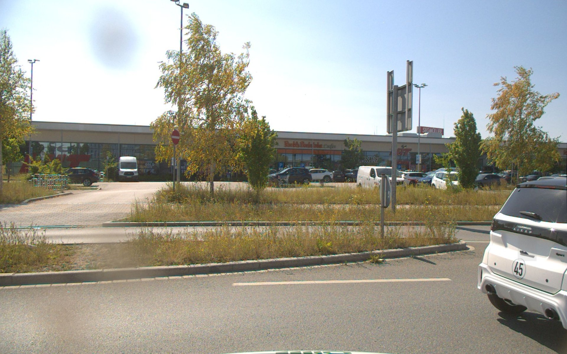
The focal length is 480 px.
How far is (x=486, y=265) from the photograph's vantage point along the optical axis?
4.22 m

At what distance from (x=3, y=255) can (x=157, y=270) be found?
2.30 meters

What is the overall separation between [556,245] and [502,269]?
0.47 meters

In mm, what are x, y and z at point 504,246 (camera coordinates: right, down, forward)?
(1860, 590, 4098)

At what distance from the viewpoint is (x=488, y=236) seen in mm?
4263

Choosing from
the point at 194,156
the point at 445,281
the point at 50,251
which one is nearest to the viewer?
the point at 445,281

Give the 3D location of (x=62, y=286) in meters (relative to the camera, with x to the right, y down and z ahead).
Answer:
(-2.79, 1.32, 5.89)

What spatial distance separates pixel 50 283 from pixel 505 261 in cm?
522

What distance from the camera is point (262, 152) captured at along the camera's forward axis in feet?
86.4

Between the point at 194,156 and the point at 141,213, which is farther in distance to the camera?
the point at 194,156

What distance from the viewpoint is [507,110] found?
23613mm

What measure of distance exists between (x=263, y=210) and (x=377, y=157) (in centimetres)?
6162

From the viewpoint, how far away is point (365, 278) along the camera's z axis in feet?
21.7

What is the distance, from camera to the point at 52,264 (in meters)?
6.71

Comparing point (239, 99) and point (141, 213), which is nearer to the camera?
point (141, 213)

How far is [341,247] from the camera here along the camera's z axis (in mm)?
8141

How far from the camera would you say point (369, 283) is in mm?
6327

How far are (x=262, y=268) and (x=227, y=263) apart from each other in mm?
515

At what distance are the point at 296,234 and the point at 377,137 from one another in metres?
63.4

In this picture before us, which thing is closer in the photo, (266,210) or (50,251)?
(50,251)

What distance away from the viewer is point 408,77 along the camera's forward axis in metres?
14.9

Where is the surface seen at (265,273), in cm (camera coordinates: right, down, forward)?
(-32, 135, 674)

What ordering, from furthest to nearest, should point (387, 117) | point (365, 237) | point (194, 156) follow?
1. point (194, 156)
2. point (387, 117)
3. point (365, 237)
